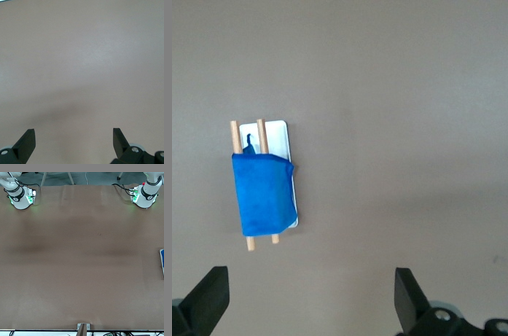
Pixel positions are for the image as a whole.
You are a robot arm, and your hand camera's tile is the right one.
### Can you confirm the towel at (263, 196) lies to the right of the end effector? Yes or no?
No

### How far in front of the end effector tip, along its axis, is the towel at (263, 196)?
Around 36.7 centimetres to go.

